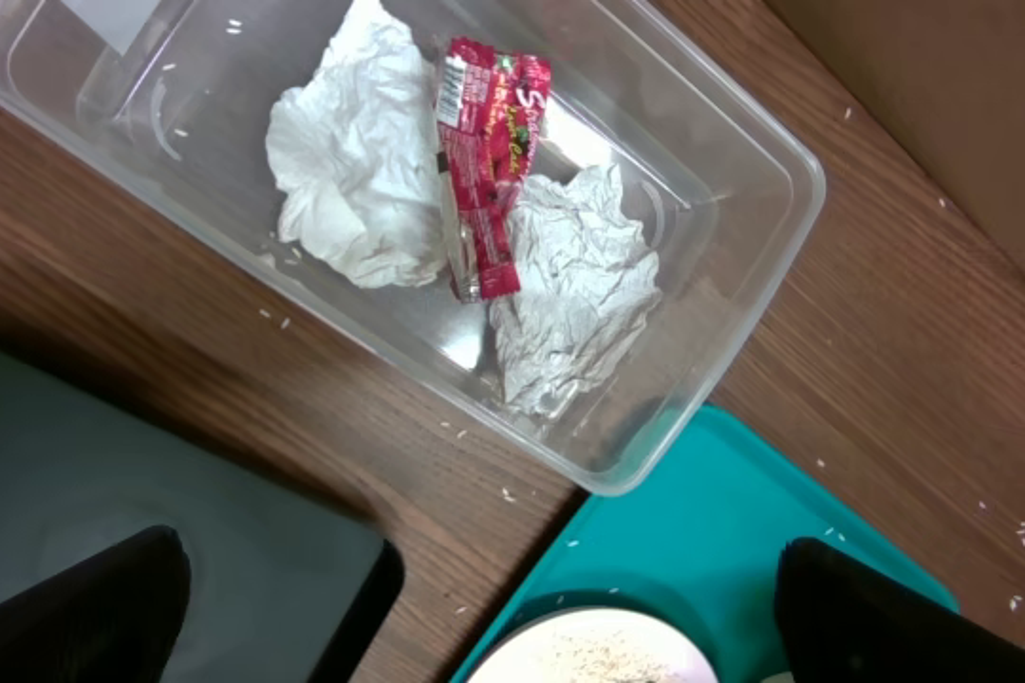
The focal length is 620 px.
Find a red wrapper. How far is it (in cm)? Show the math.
Pixel: (492, 97)
Endpoints: (462, 298), (499, 54)
Apparent size = √((499 - 462)² + (298 - 54)²) = 247 px
Physical size ≈ 13.2 cm
Depth = focal length × physical size / apparent size = 620 × 13.2 / 247 = 33.1 cm
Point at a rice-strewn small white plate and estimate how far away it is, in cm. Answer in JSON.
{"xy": [602, 644], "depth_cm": 39.1}
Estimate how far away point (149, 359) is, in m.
0.33
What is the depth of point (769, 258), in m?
0.29
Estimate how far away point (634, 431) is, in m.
0.29
